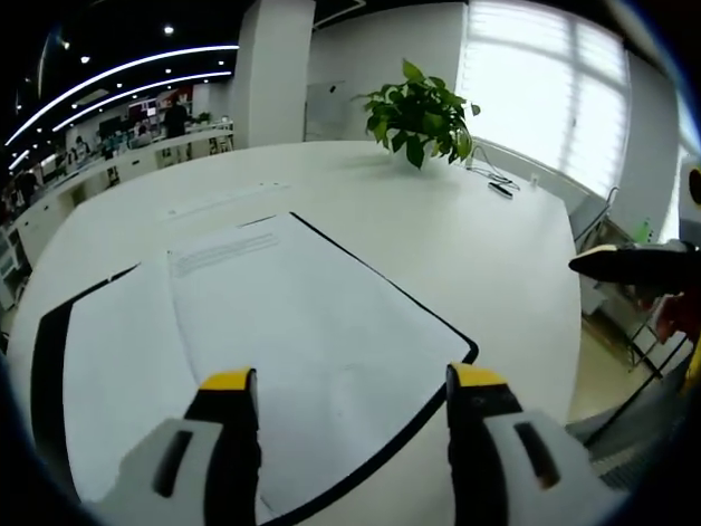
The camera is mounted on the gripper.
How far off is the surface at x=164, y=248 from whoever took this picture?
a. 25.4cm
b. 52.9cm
a.
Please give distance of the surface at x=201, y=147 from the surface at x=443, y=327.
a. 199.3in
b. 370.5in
a.
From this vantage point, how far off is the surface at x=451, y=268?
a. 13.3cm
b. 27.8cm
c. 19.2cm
b.
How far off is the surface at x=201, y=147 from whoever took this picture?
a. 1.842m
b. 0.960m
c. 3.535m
c.
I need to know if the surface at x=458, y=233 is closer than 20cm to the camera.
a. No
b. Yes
a.
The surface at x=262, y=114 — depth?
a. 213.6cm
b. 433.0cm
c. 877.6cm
a.
